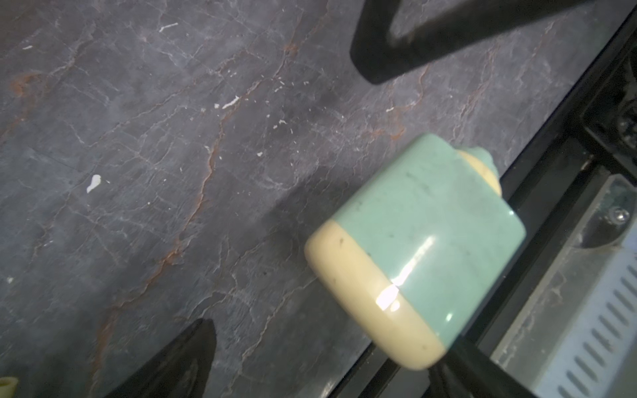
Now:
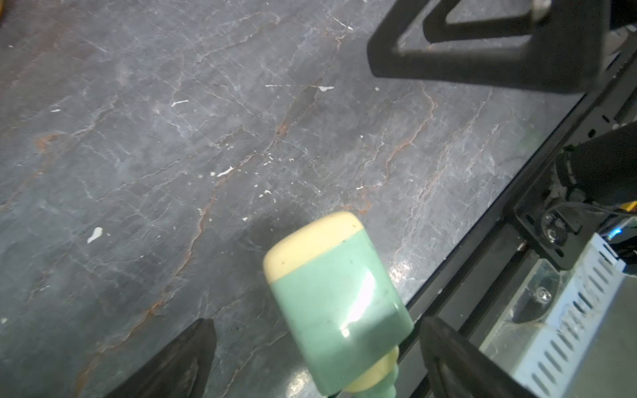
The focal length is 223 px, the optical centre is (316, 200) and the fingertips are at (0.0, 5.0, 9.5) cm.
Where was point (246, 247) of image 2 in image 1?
[264, 185]
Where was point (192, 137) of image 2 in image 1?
[188, 66]
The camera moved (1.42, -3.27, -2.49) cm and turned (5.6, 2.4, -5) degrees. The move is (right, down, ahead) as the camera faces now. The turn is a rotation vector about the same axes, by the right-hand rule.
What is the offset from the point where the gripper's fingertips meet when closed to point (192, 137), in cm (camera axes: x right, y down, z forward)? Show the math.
Match in image 1: (188, 66)
Lens distortion: small
Without the rotation = (188, 66) rotated by (-5.6, -2.4, 5) degrees = (194, 81)
Shift in y = 81 − 137 = -56 px
Pixels from centre = 81 − 200 = -119 px
Depth = (focal length × move down − pixels from centre × move ahead) / shift = (223 × (-3.27) − (-119) × (-2.49)) / (-56) = (-729.21 − 296.31) / (-56) = -1025.52 / (-56) = 18.3 cm
Right of the camera ≈ -10.2 cm
Down from the camera ≈ -4.8 cm
Offset = (right, down, depth) − fingertips = (-10.2, -4.8, 18.3) − (0.0, 5.0, 9.5) = (-10.2, -9.8, 8.8) cm
Between the fingers? no
